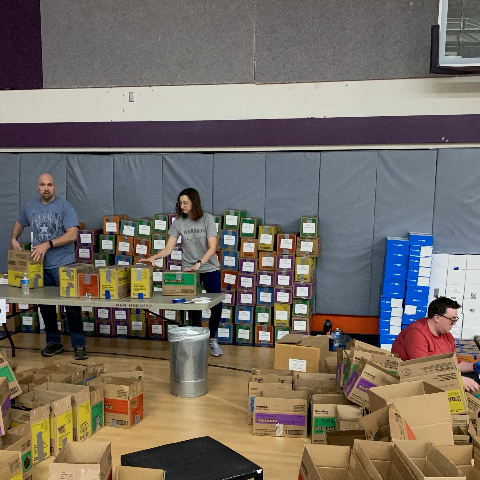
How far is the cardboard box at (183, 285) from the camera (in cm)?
527.0
